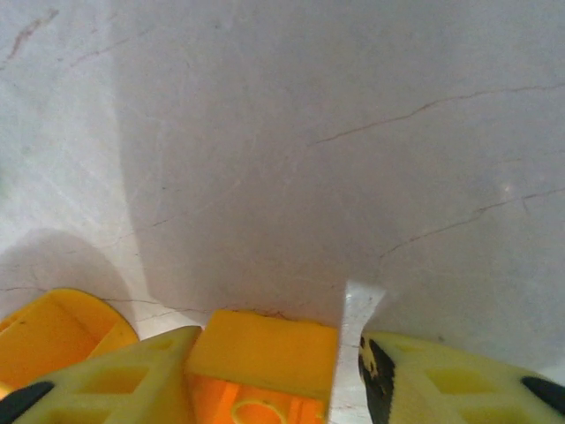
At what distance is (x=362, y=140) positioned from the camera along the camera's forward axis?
65mm

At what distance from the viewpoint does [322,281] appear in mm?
82

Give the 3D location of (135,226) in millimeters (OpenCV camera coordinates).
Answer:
(-36, 3, 87)

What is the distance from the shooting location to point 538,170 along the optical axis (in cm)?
6.1

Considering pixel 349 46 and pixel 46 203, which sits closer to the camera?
pixel 349 46

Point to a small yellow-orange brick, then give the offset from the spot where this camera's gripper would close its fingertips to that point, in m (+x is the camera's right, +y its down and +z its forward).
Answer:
[265,353], offset (-0.004, -0.003, -0.014)

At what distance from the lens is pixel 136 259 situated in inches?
3.63

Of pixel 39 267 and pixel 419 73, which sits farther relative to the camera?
pixel 39 267

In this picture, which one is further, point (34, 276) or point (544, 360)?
point (34, 276)

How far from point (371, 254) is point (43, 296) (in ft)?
0.319

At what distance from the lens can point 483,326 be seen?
0.078 m

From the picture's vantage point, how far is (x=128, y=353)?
0.242 ft

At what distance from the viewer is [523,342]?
0.078 metres

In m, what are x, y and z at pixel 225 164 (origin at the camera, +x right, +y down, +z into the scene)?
(-0.011, -0.010, 0.074)

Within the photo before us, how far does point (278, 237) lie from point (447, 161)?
38mm

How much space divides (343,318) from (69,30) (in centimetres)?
8.7

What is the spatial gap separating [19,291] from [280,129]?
0.102m

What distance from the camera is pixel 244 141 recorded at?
0.232 feet
